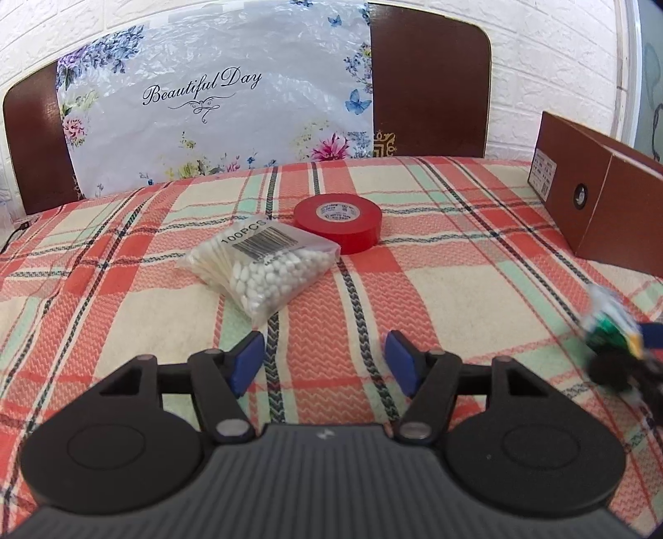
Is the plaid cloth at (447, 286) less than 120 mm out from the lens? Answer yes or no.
no

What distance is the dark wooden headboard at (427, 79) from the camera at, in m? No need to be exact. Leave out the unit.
0.37

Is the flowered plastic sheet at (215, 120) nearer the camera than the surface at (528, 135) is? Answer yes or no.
yes

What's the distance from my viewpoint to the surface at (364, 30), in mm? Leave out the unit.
323

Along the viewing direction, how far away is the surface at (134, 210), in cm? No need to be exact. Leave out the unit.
28

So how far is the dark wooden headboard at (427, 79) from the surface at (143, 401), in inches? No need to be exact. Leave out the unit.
19

